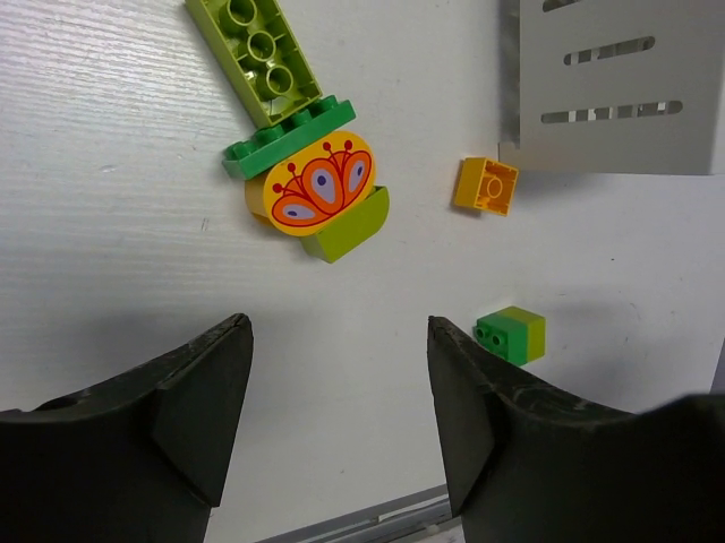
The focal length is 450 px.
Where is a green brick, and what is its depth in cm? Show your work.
Position in the image: (247, 158)
Edge pixels: (227, 169), (350, 104)
Span in pixels = √((350 − 227)² + (169 − 104)²) = 139 px
Actual span ≈ 6.7 cm
Depth = focal length × actual span ÷ span in pixels = 450 × 6.7 ÷ 139 = 21.7 cm
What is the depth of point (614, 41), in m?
0.228
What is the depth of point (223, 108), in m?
0.218
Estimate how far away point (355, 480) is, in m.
0.313
